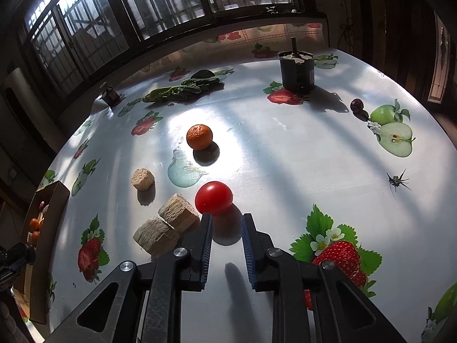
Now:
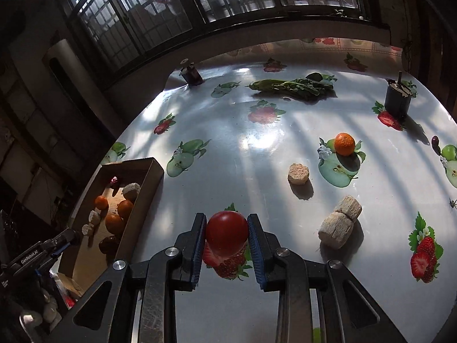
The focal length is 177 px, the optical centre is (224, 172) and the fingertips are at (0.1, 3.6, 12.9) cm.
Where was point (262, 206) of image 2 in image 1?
[113, 214]
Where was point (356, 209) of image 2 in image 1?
[176, 211]
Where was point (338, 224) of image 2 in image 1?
[145, 230]
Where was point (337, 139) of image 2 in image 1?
[188, 132]
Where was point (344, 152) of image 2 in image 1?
[195, 146]
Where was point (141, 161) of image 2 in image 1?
[52, 185]
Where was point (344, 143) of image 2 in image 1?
[192, 135]
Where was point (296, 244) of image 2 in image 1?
[130, 250]
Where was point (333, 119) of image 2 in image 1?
[206, 112]
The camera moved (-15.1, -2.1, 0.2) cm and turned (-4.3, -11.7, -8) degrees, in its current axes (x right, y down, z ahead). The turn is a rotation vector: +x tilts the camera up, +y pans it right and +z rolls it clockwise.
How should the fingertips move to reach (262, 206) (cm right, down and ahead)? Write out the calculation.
Match in image 1: (113, 214)
Lens distortion: too large to triangulate
Depth: about 21.3 cm
Right of the camera: about 4.7 cm
Down from the camera: about 4.2 cm
Offset = (right, down, depth) - fingertips = (4.7, 4.2, 21.3) - (0.1, 3.6, 12.9) = (4.6, 0.6, 8.4) cm
Between the fingers? no
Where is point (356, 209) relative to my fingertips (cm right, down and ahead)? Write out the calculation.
Match in image 1: (176, 211)
Lens distortion: too large to triangulate
Depth: about 14.0 cm
Right of the camera: about 13.4 cm
Down from the camera: about 3.8 cm
Offset = (right, down, depth) - fingertips = (13.4, 3.8, 14.0) - (0.1, 3.6, 12.9) = (13.3, 0.2, 1.1) cm
Between the fingers? no
